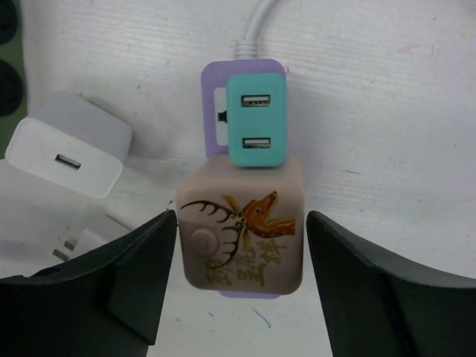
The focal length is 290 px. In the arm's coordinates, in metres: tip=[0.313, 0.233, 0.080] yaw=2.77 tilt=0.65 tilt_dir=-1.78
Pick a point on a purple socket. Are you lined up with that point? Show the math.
Purple socket: pixel (217, 74)
Spot straight below the gripper: (241, 218)
Gap right in the image ≈ -0.017 m
Gap up in the image ≈ 0.073 m
Image right, in the arm's axes = (cos(yaw), sin(yaw)) = (cos(2.77), sin(2.77)) = (-0.932, 0.363)
Image up, in the arm's axes = (-sin(yaw), cos(yaw)) = (-0.363, -0.932)
Move = gap right × image right + gap up × image up = -0.017 × (-0.932, 0.363) + 0.073 × (-0.363, -0.932) = (-0.011, -0.074) m
New position = tip + move = (0.313, 0.233) + (-0.011, -0.074) = (0.302, 0.159) m
Distance to move = √((-0.011)² + (-0.074)²) = 0.075 m
Lined up (within 0.02 m)? 0.075 ≥ 0.02, so no
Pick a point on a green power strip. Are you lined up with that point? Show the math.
Green power strip: pixel (12, 70)
Spot straight below the gripper: (241, 218)
Gap right in the image ≈ -0.160 m
Gap up in the image ≈ 0.080 m
Image right, in the arm's axes = (cos(yaw), sin(yaw)) = (cos(2.77), sin(2.77)) = (-0.932, 0.363)
Image up, in the arm's axes = (-sin(yaw), cos(yaw)) = (-0.363, -0.932)
Move = gap right × image right + gap up × image up = -0.160 × (-0.932, 0.363) + 0.080 × (-0.363, -0.932) = (0.120, -0.133) m
New position = tip + move = (0.313, 0.233) + (0.120, -0.133) = (0.433, 0.100) m
Distance to move = √(0.120² + (-0.133)²) = 0.179 m
Lined up (within 0.02 m)? 0.179 ≥ 0.02, so no
